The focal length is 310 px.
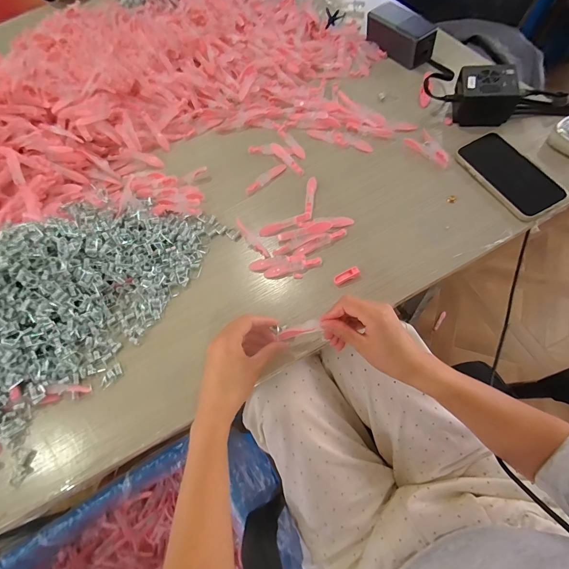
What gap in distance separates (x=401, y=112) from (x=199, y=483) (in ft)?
1.944

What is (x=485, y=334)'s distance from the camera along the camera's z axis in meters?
1.010

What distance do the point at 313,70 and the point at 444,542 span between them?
2.447 feet

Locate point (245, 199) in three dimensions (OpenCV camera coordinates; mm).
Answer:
(-57, -130, 492)

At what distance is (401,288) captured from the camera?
0.393 metres

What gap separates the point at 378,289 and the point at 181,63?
0.557 meters

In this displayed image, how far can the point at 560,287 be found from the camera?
102.4cm

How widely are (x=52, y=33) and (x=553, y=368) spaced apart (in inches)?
63.92

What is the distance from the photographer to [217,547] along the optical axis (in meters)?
0.292

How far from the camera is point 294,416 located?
1.284 feet

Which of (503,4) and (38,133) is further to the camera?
(503,4)

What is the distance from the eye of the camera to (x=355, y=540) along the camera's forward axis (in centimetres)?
39.7

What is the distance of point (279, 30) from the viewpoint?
0.635 m

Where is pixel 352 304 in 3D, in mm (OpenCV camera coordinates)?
(71, 21, 320)

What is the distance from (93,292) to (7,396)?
157 millimetres

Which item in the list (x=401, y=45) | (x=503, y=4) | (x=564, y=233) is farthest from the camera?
(x=503, y=4)

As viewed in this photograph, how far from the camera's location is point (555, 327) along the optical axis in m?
0.987

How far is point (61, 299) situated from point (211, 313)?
0.196 m

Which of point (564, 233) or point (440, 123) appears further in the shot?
point (564, 233)

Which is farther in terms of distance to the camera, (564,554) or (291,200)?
(291,200)

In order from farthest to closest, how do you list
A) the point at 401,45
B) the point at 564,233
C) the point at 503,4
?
the point at 503,4 > the point at 564,233 > the point at 401,45

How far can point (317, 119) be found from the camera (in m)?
0.525

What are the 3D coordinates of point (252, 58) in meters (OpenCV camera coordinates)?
(-0.057, -0.422, 0.604)
